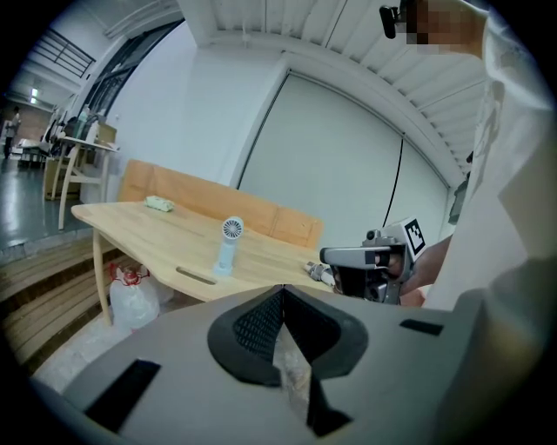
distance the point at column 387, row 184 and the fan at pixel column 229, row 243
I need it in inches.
72.7 inches
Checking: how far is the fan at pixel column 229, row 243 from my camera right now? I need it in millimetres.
365 millimetres
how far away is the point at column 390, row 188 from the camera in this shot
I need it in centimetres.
134.4 centimetres
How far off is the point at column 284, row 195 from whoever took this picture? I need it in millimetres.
1275 millimetres
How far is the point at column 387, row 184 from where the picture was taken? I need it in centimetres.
133.7 centimetres
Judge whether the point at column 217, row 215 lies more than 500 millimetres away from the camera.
yep
